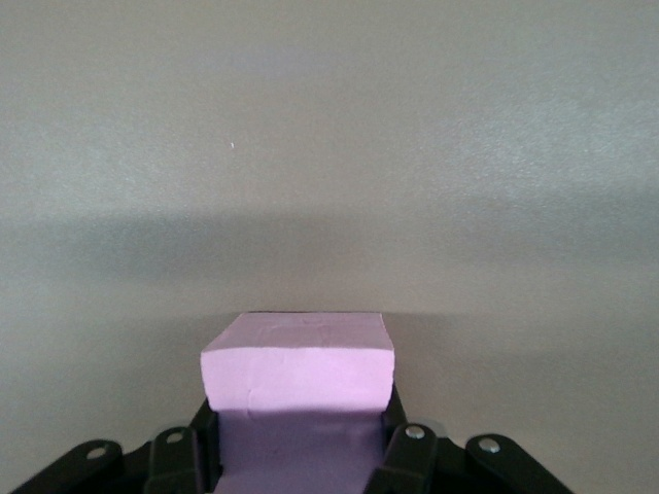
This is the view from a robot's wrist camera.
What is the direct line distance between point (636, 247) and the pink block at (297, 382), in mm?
approx. 155 millimetres
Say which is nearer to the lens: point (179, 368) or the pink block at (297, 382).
the pink block at (297, 382)
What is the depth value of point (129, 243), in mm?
approx. 185 millimetres
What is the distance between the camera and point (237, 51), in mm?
approx. 170 millimetres
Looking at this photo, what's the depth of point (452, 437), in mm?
approx. 185 millimetres
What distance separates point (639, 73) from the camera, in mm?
approx. 159 millimetres
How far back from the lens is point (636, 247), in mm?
approx. 168 millimetres
